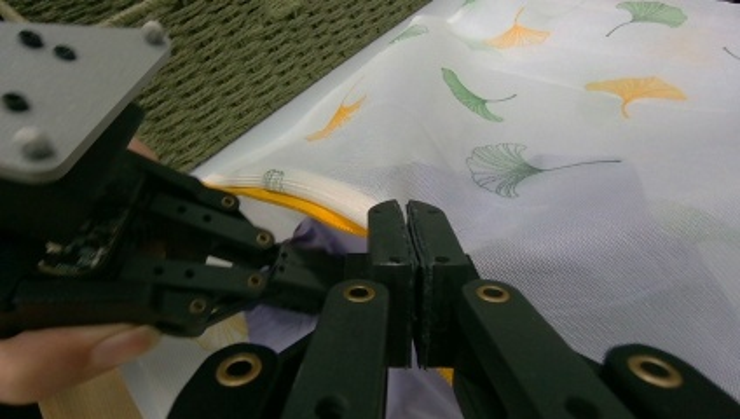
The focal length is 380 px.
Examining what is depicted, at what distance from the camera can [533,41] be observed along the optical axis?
0.34 meters

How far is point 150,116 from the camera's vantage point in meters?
0.27

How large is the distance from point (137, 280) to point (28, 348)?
3.6 centimetres

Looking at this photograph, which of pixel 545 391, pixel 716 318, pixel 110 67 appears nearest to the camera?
pixel 545 391

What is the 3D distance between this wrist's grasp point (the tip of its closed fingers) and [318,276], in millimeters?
54

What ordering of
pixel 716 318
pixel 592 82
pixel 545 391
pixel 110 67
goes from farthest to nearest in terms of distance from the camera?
pixel 592 82, pixel 716 318, pixel 110 67, pixel 545 391

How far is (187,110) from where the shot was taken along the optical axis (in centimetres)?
28.9

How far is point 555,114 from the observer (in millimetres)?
277

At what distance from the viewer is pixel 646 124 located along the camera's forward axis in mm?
255

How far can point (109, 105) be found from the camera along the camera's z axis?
92 millimetres

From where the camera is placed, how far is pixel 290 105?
13.66 inches

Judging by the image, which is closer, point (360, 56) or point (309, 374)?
point (309, 374)

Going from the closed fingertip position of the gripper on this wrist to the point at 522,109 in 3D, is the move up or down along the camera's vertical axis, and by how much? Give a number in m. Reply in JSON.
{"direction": "up", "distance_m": 0.082}

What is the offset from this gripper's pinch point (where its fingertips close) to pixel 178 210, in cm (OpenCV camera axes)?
(-8.4, -0.6, 3.8)

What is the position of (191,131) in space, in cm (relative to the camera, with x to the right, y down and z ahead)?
(-14.0, -6.1, 29.8)

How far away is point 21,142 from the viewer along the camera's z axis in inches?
3.08

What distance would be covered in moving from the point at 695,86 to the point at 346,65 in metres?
0.28

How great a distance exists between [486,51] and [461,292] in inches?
12.96

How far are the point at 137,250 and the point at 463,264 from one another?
12.1 centimetres

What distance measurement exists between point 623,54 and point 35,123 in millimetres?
374

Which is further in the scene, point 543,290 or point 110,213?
point 543,290

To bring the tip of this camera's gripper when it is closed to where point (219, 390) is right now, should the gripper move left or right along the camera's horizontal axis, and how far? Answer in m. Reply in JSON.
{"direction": "left", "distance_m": 0.030}

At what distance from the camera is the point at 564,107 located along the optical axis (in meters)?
0.28

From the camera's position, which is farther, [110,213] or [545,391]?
[110,213]

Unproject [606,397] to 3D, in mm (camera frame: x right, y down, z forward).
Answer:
(30, 24, 47)

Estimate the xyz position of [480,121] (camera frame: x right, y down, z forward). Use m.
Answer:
(0.082, -0.064, 0.278)

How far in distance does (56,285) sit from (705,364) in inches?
9.46
